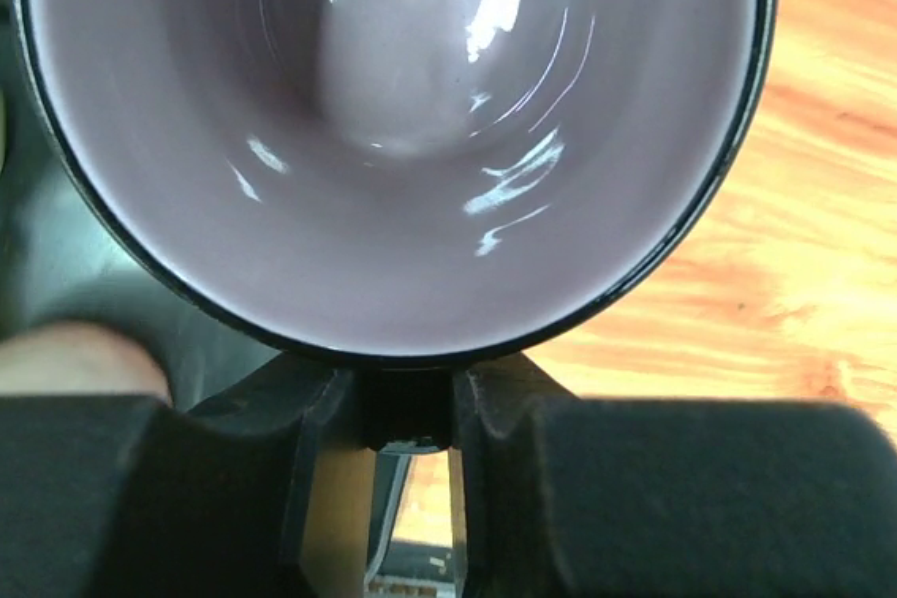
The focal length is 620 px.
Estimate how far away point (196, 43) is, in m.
0.102
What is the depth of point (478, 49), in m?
0.138
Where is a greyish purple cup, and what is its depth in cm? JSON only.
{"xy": [402, 98], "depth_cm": 13.8}
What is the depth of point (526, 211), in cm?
10.4
